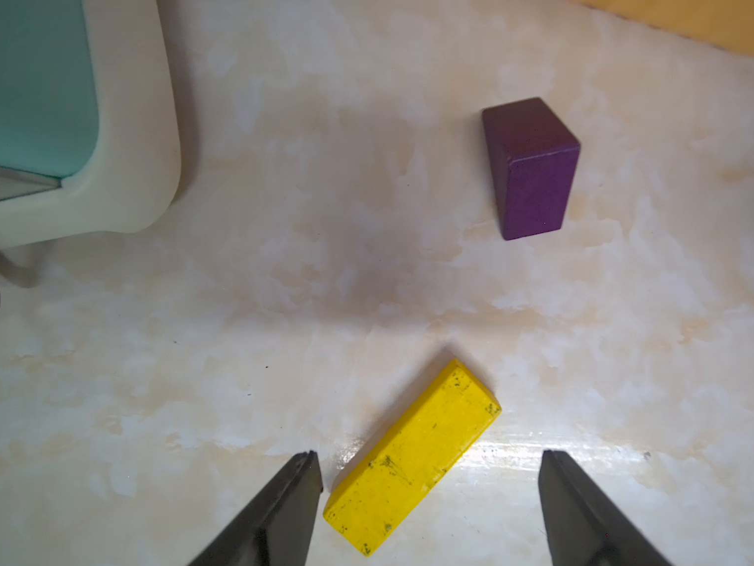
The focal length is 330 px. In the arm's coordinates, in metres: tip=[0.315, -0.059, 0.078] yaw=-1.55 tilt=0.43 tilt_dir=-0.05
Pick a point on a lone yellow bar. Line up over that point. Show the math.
Lone yellow bar: at (413, 457)
Where the gripper would land: (423, 400)
Gap right in the image ≈ -0.004 m
Gap up in the image ≈ -0.025 m
Image right, in the arm's axes = (cos(yaw), sin(yaw)) = (cos(-1.55), sin(-1.55)) = (0.021, -1.000)
Image up, in the arm's axes = (-sin(yaw), cos(yaw)) = (1.000, 0.021)
Move = gap right × image right + gap up × image up = -0.004 × (0.021, -1.000) + (-0.025) × (1.000, 0.021) = (-0.025, 0.003) m
Target = tip + move = (0.315, -0.059) + (-0.025, 0.003) = (0.290, -0.056) m
Length of the move = √((-0.025)² + 0.003²) = 0.025 m
Already lined up (within 0.02 m)? 0.025 ≥ 0.02, so no
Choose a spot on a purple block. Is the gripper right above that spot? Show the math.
Purple block: at (531, 165)
Where the gripper would land: (423, 400)
Gap right in the image ≈ 0.042 m
Gap up in the image ≈ 0.092 m
Image right, in the arm's axes = (cos(yaw), sin(yaw)) = (cos(-1.55), sin(-1.55)) = (0.021, -1.000)
Image up, in the arm's axes = (-sin(yaw), cos(yaw)) = (1.000, 0.021)
Move = gap right × image right + gap up × image up = 0.042 × (0.021, -1.000) + 0.092 × (1.000, 0.021) = (0.093, -0.040) m
Target = tip + move = (0.315, -0.059) + (0.093, -0.040) = (0.408, -0.099) m
Length of the move = √(0.093² + (-0.040)²) = 0.101 m
Lined up (within 0.02 m)? 0.101 ≥ 0.02, so no
